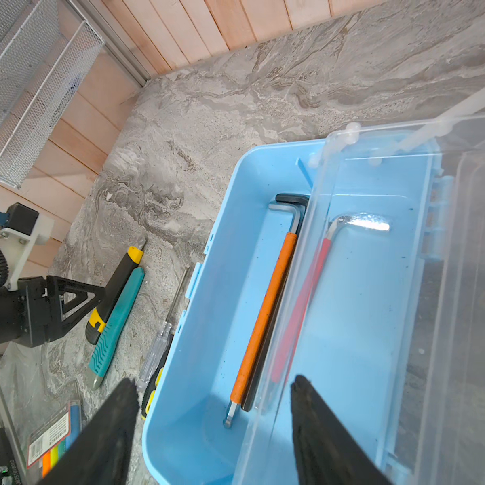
If I put my fingers on the right side of the yellow-and-black handle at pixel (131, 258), from the camera's view, are they between the yellow-and-black handle and the tool kit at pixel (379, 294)? Format: JSON Answer: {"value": "yes"}
If the photo is rotated 180 degrees, on which side of the tool kit does the yellow-and-black handle appear, left or right? Format: JSON Answer: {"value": "right"}
If a second camera were placed far out along the first camera's view direction, facing back at it, which object would it see as closer, the teal cutter or the tool kit? Format: JSON Answer: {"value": "the teal cutter"}
With the gripper at the image centre, which of its sides is more likely to bump the teal cutter, left or right? Format: JSON Answer: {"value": "left"}
